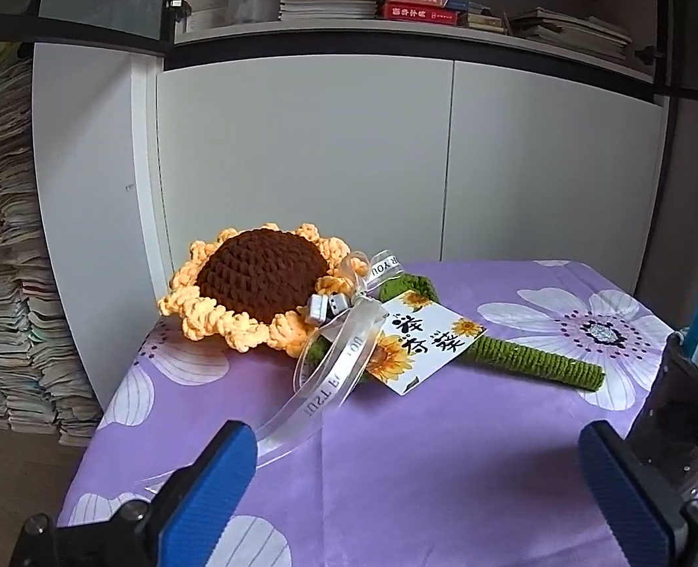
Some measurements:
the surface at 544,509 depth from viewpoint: 19 cm
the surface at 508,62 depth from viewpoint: 63 cm
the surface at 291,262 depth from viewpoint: 37 cm
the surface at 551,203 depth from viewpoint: 74 cm
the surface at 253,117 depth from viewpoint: 63 cm
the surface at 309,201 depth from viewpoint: 70 cm
